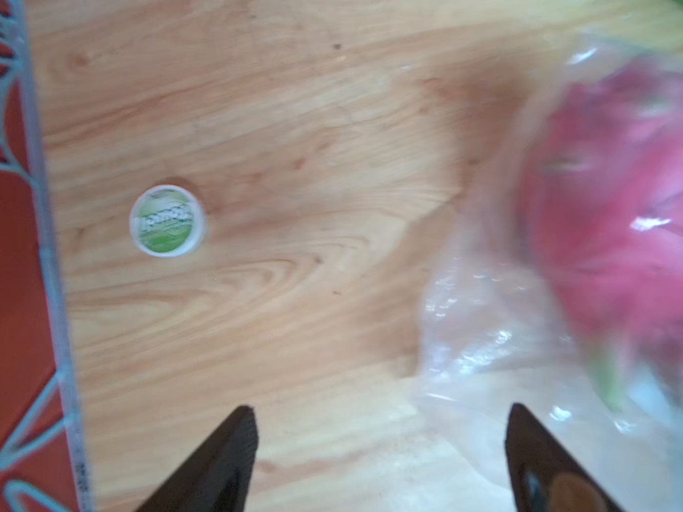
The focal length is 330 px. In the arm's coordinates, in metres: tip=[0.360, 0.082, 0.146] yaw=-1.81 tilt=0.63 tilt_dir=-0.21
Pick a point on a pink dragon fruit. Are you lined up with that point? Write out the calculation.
Pink dragon fruit: at (647, 190)
Where the gripper would land if lowered straight down: (381, 347)
Error right in the picture ≈ 0.103 m
Error up in the picture ≈ 0.069 m
Picture right, in the arm's axes = (cos(yaw), sin(yaw)) = (cos(-1.81), sin(-1.81)) = (-0.237, -0.972)
Picture up, in the arm's axes = (-sin(yaw), cos(yaw)) = (0.972, -0.237)
Move = error right × picture right + error up × picture up = 0.103 × (-0.237, -0.972) + 0.069 × (0.972, -0.237) = (0.043, -0.116) m
New position = tip + move = (0.360, 0.082) + (0.043, -0.116) = (0.403, -0.034) m
Length of the move = √(0.043² + (-0.116)²) = 0.124 m
Lined up (within 0.02 m)? 0.124 ≥ 0.02, so no
